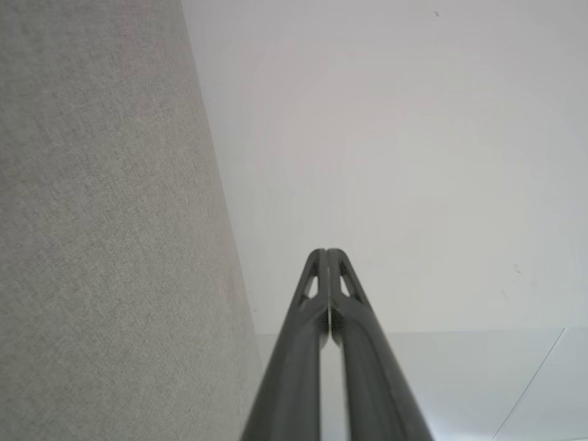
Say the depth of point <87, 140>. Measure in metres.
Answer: 0.185 m
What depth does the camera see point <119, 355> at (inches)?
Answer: 8.3 in
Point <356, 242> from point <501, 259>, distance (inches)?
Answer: 12.2 in
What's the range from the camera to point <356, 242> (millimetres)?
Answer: 636 mm
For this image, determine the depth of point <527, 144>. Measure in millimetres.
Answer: 453 mm
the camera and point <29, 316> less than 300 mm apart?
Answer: yep
